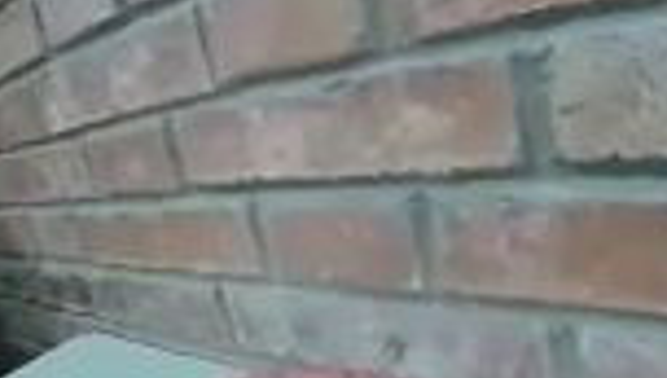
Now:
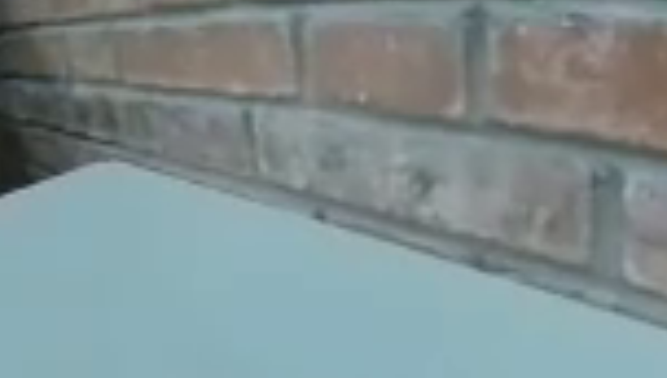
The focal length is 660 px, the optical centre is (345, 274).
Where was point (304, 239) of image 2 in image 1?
out of view
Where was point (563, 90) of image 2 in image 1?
[510, 263]
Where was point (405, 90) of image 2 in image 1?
[365, 267]
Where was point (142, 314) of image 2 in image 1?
out of view
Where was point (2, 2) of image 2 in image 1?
out of view
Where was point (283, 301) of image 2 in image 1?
out of view
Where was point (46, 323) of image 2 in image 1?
out of view
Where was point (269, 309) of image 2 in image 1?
out of view
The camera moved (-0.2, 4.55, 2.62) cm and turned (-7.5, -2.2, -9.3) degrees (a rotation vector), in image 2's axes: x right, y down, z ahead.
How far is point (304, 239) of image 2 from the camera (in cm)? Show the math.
In image 1: out of view, so can't triangulate
Depth ≈ 39.3 cm
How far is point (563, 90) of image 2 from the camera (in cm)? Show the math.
In image 1: (510, 263)
Lens distortion: too large to triangulate
Depth ≈ 25.6 cm
